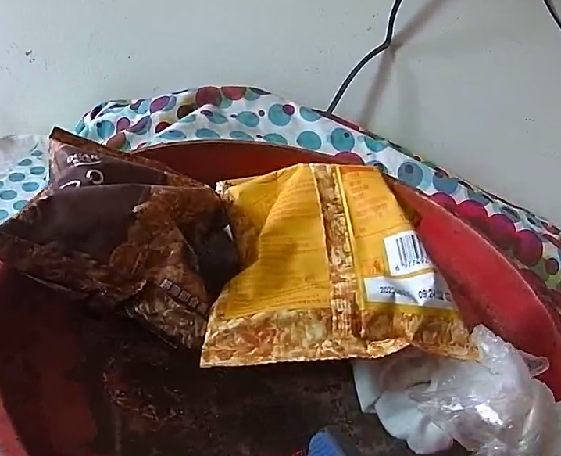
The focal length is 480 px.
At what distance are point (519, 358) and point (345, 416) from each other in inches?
3.50

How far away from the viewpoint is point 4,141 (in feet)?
2.144

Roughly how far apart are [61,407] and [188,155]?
202 mm

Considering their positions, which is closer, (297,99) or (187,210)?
(187,210)

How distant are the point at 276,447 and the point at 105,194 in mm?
132

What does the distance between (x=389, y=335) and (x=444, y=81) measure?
0.398 metres

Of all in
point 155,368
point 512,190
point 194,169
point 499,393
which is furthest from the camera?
point 512,190

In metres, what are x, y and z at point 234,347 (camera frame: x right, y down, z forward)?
(-0.017, 0.045, 0.179)

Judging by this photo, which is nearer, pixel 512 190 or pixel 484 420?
pixel 484 420

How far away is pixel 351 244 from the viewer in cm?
21.4

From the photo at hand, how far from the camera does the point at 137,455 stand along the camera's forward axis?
171mm

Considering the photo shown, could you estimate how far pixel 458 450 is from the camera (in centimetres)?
21.7

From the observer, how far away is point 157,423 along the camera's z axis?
18.6 centimetres

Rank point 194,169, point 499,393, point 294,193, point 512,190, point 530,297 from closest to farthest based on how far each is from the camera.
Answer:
point 499,393, point 294,193, point 530,297, point 194,169, point 512,190

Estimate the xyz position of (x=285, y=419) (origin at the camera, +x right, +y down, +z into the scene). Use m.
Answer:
(0.005, 0.086, 0.207)

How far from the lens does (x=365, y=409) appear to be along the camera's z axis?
222 millimetres

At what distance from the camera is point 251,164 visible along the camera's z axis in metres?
0.358

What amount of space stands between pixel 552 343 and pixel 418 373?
128 mm

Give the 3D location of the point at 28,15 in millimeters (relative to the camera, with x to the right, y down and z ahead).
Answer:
(-343, -329, 590)

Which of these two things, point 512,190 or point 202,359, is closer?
point 202,359

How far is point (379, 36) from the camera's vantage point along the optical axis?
49.6cm

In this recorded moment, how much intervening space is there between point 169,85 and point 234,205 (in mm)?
396

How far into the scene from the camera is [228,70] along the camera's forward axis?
0.563 metres
